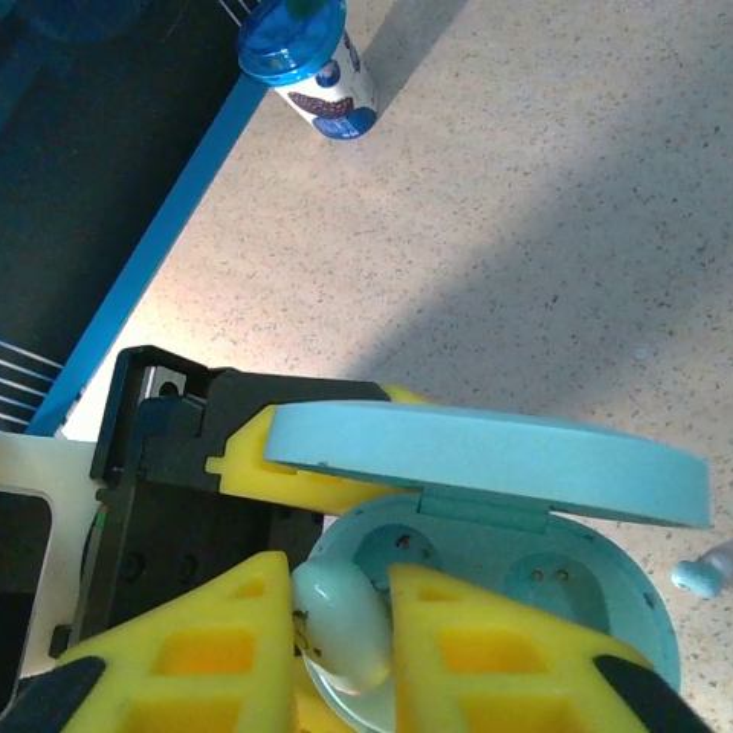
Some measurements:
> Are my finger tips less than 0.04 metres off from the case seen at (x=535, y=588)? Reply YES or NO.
YES.
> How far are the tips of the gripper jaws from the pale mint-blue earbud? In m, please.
About 0.013 metres.
